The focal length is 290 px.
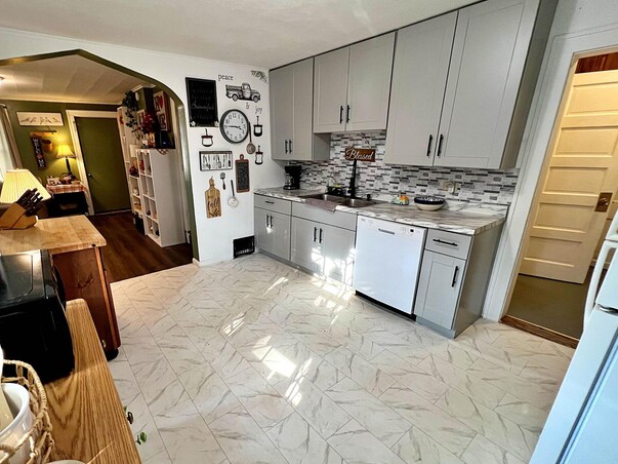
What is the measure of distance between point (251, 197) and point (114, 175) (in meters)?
4.41

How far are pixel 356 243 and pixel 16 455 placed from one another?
8.30ft

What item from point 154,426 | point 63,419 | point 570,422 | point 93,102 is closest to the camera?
point 63,419

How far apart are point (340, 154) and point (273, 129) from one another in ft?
3.19

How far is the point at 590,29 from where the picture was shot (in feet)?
6.21

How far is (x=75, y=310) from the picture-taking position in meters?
1.00

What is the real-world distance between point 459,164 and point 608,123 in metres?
1.96

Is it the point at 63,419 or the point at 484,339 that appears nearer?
the point at 63,419

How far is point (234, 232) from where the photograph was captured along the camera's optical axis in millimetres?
3765

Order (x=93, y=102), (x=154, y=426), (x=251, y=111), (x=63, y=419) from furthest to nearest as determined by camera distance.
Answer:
(x=93, y=102) → (x=251, y=111) → (x=154, y=426) → (x=63, y=419)

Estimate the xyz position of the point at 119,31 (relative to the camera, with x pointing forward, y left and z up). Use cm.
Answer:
(229, 153, 162)

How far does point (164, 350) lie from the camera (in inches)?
82.4

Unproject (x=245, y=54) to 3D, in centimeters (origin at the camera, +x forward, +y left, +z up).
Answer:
(299, 67, 184)

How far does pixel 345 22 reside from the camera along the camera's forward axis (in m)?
2.23

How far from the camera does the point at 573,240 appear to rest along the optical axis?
3.18 meters

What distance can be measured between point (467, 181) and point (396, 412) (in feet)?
6.37

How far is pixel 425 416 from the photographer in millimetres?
1653

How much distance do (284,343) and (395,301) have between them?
1.03m

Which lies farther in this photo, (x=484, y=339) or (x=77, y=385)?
(x=484, y=339)

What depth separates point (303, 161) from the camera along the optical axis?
3968 millimetres

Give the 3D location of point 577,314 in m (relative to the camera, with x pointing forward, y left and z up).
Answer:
(2.70, -2.44, -0.75)
